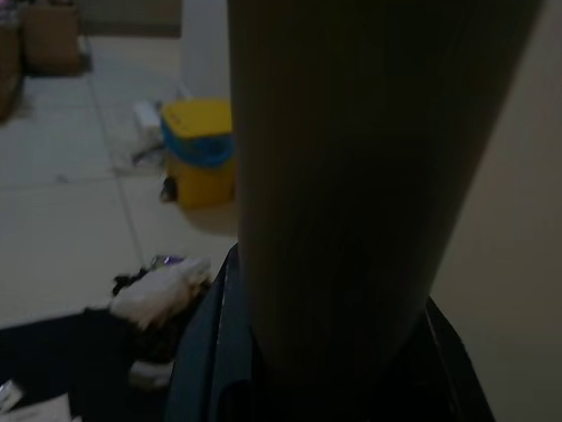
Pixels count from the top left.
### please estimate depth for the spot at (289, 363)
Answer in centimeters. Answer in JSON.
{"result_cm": 7}

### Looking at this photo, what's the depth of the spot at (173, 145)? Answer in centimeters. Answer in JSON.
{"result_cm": 114}

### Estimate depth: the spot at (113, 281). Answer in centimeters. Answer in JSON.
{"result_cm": 100}

